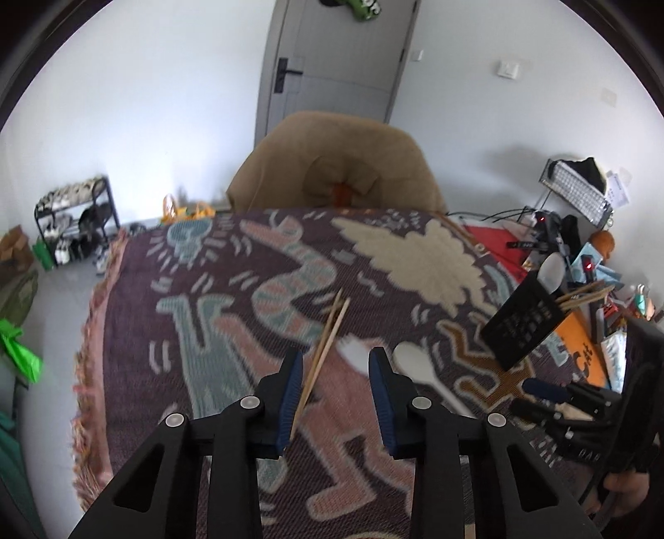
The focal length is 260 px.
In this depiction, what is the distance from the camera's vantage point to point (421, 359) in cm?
26.2

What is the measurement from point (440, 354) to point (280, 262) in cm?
24.1

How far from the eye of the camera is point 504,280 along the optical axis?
428 millimetres

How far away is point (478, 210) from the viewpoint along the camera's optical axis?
39.10 inches

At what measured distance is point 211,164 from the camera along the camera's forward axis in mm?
1330

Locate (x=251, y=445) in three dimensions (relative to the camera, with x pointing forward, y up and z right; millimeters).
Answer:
(62, -47, -24)

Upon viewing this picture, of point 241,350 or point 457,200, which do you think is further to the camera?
point 457,200

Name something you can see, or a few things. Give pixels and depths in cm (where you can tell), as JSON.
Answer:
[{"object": "shoe rack", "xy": [74, 224]}, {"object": "black slotted utensil holder", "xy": [523, 324], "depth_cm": 25.2}, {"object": "tan chair", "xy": [336, 166], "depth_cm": 61.5}]

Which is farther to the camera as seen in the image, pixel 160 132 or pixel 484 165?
pixel 160 132

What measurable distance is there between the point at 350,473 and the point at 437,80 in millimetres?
1630

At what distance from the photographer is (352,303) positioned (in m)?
0.319

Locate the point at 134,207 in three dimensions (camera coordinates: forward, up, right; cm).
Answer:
(127.6, 55.1, -135.1)

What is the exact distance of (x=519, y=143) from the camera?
700 mm

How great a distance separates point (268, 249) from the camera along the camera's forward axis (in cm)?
36.0

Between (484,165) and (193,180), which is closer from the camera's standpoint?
(484,165)

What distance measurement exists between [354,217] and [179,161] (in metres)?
1.395

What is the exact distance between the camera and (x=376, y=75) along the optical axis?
47.21 inches

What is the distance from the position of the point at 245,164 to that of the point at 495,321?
0.622 metres
